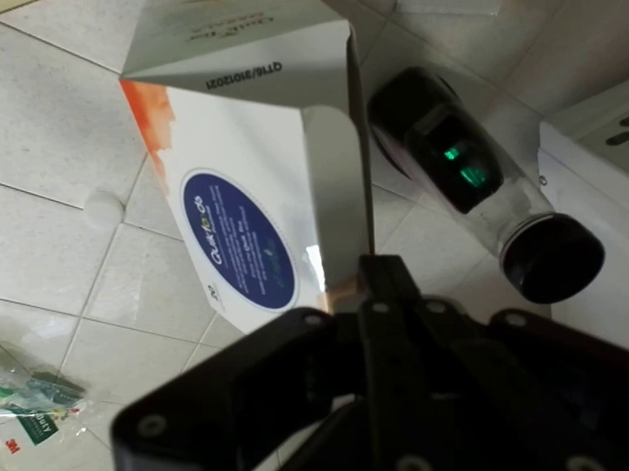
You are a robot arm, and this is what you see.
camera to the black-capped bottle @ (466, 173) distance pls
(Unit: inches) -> I'd estimate 10.7 in.
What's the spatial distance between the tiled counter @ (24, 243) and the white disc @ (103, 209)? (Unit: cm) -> ~6.8 cm
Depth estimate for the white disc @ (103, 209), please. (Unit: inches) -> About 14.0 in from the camera.
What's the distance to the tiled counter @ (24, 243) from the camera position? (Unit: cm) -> 35.7 cm, roughly.
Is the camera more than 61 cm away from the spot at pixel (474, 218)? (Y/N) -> N
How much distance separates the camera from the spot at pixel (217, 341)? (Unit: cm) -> About 46.7 cm.
